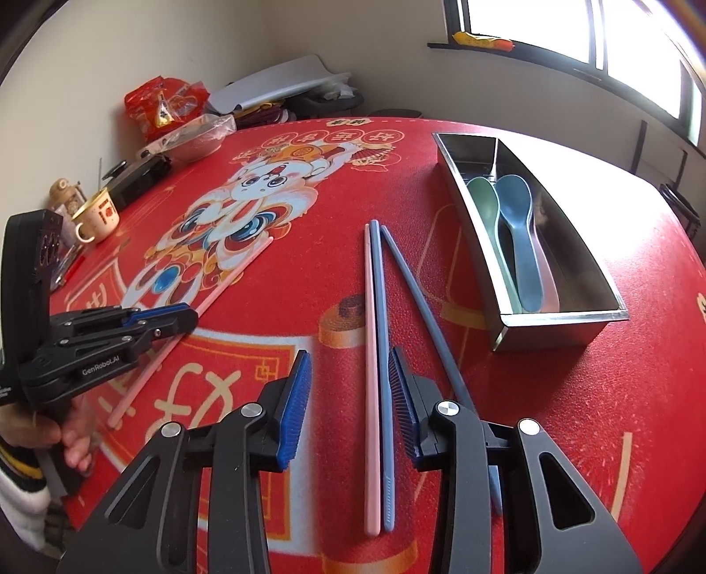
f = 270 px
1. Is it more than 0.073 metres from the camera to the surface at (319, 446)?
yep
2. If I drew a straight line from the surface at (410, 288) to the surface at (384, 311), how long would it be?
0.027 metres
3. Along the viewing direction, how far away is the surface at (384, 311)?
0.172 metres
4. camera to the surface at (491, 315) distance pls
0.148 metres
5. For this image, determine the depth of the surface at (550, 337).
0.127 metres
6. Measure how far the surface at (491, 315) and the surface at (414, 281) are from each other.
0.059 metres
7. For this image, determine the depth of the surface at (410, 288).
0.184 metres
